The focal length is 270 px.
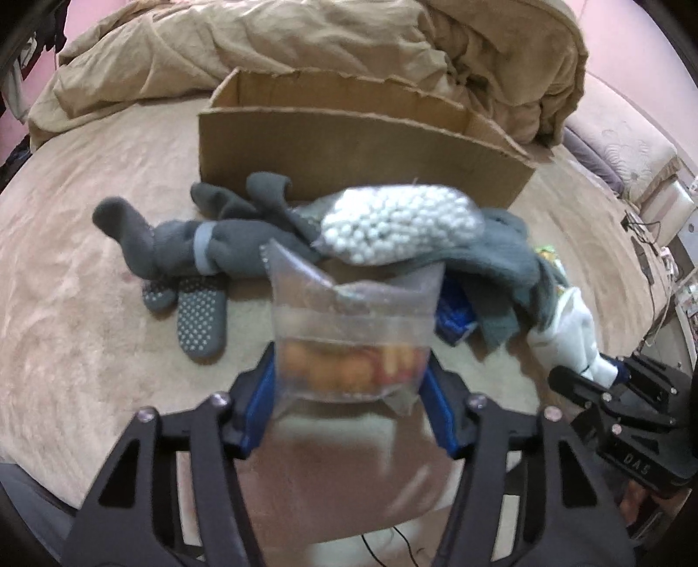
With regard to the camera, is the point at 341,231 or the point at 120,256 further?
the point at 120,256

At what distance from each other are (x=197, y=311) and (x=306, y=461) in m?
0.09

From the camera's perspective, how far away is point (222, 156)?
0.13 metres

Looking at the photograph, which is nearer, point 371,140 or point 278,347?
point 278,347

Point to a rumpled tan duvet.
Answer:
(306, 48)

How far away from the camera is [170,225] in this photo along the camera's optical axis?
0.10 metres

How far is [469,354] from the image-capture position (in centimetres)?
14.6

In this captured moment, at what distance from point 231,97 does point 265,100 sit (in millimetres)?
41

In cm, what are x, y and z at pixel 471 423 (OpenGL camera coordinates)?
(4.1, -4.6, -7.2)

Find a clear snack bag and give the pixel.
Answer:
(354, 345)

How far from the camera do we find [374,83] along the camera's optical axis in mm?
205

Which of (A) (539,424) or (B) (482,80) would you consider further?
(B) (482,80)

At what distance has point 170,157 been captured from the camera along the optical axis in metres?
0.19

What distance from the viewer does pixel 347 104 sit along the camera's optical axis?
219 millimetres

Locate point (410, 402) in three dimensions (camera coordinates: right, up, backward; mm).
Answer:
(27, -52, -105)

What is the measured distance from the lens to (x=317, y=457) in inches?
4.06

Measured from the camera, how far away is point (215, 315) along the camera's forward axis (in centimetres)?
11.6

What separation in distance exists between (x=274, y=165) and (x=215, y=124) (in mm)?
45

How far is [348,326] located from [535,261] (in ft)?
0.36

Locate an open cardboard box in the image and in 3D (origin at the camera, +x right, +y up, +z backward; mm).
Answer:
(349, 148), at (2, 78, -143)
